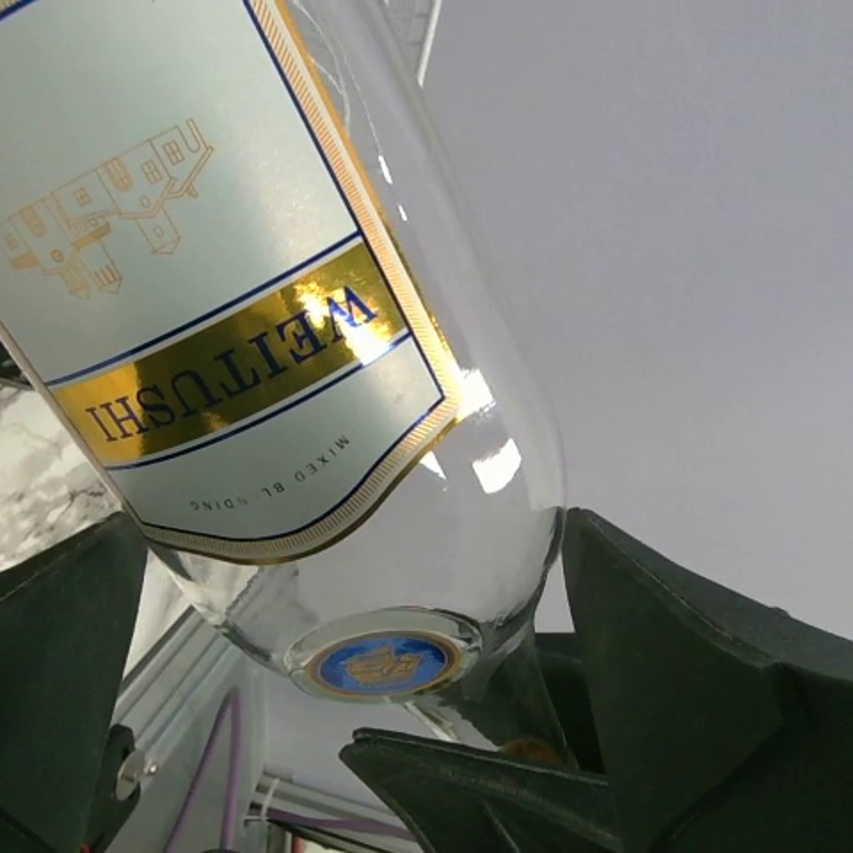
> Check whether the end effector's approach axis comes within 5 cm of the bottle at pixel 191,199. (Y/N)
N
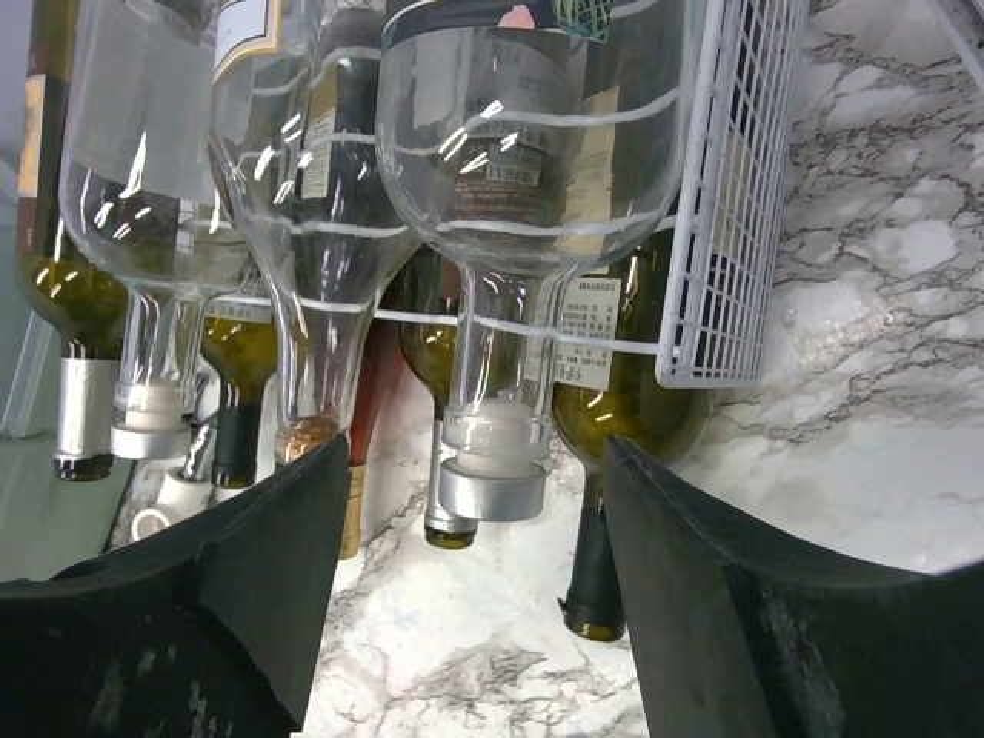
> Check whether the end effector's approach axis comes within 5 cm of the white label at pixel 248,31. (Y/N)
N
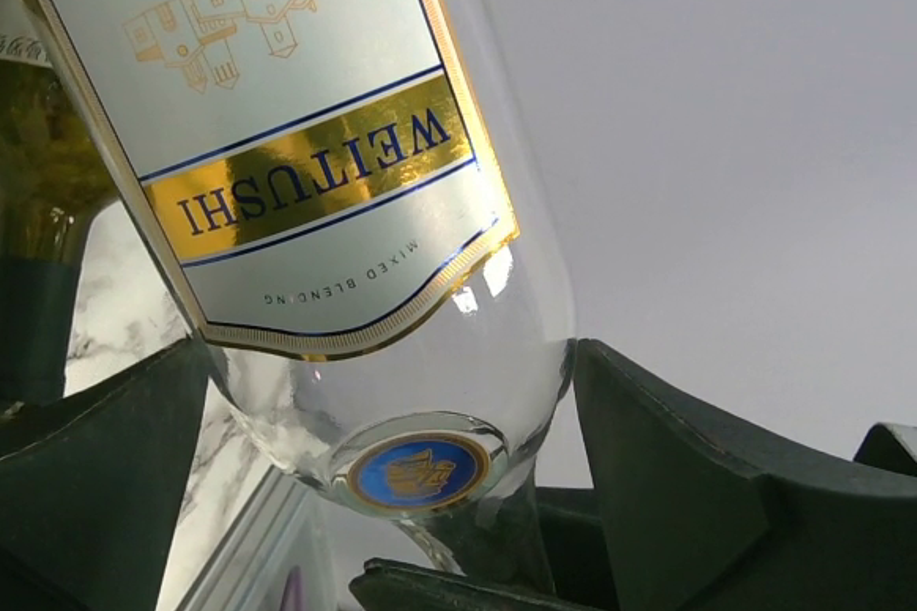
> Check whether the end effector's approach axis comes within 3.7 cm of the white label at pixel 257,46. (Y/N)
N
